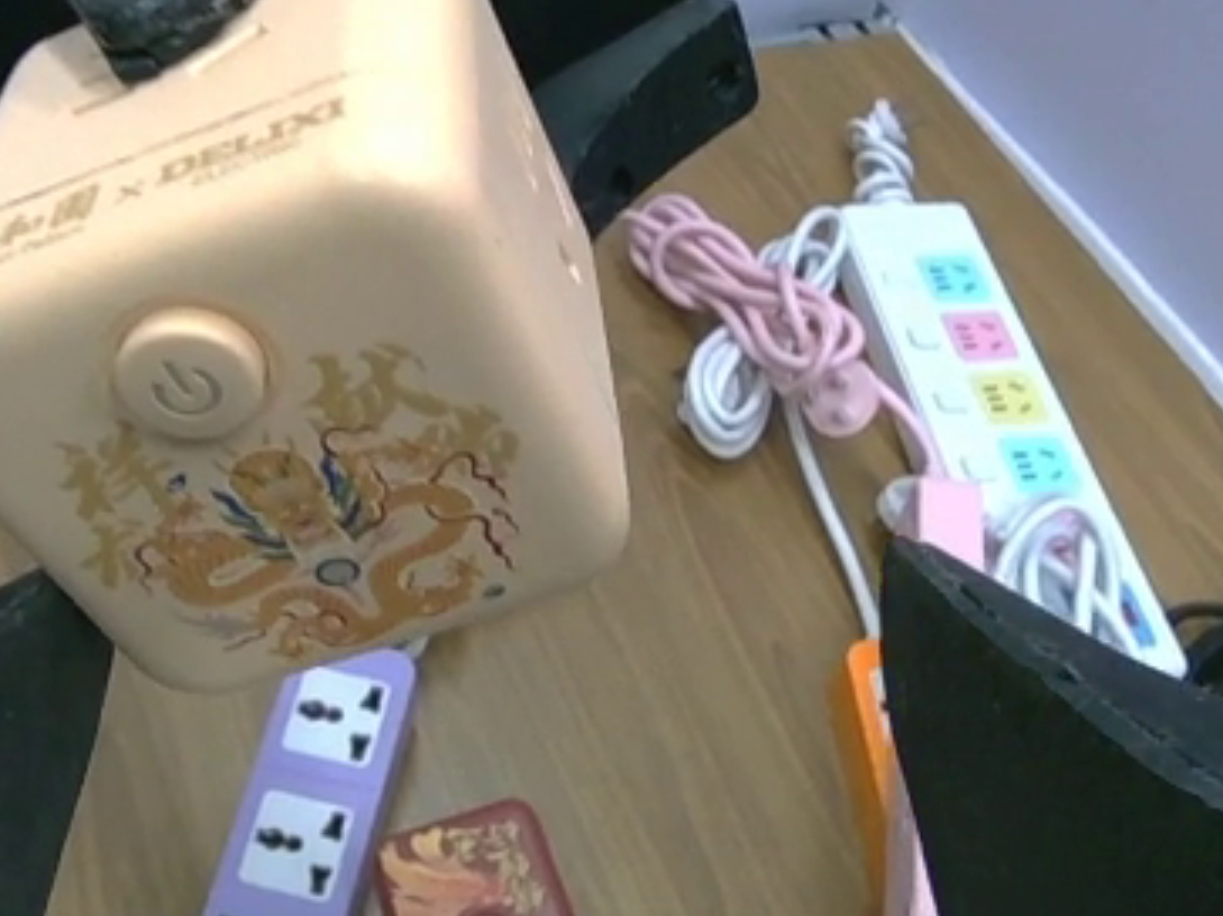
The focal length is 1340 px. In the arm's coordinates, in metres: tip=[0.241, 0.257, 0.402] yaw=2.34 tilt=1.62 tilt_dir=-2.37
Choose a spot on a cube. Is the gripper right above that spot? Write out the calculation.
Cube: pixel (281, 348)
Going straight down, the gripper lands at: (492, 579)
Offset right in the image ≈ -0.022 m
Offset up in the image ≈ -0.007 m (as if seen from straight overhead; perspective puts the point's pixel above the landing spot)
Image right, in the arm's axes = (cos(yaw), sin(yaw)) = (cos(2.34), sin(2.34)) = (-0.696, 0.718)
Image up, in the arm's axes = (-sin(yaw), cos(yaw)) = (-0.718, -0.696)
Move = offset right * image right + offset up * image up = -0.022 * (-0.696, 0.718) + (-0.007) * (-0.718, -0.696) = (0.020, -0.011) m
Target = tip + move = (0.241, 0.257) + (0.020, -0.011) = (0.261, 0.246) m
Distance to move = sqrt(0.020^2 + (-0.011)^2) = 0.023 m
Lined up (within 0.02 m)? 0.023 >= 0.02, so no
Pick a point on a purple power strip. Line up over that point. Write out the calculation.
Purple power strip: pixel (281, 904)
Going straight down, the gripper lands at: (492, 579)
Offset right in the image ≈ -0.043 m
Offset up in the image ≈ 0.101 m (as if seen from straight overhead; perspective puts the point's pixel below the landing spot)
Image right, in the arm's axes = (cos(yaw), sin(yaw)) = (cos(2.34), sin(2.34)) = (-0.696, 0.718)
Image up, in the arm's axes = (-sin(yaw), cos(yaw)) = (-0.718, -0.696)
Move = offset right * image right + offset up * image up = -0.043 * (-0.696, 0.718) + 0.101 * (-0.718, -0.696) = (-0.043, -0.101) m
Target = tip + move = (0.241, 0.257) + (-0.043, -0.101) = (0.198, 0.156) m
Distance to move = sqrt((-0.043)^2 + (-0.101)^2) = 0.110 m
Lined up already (within 0.02 m)? 0.110 >= 0.02, so no
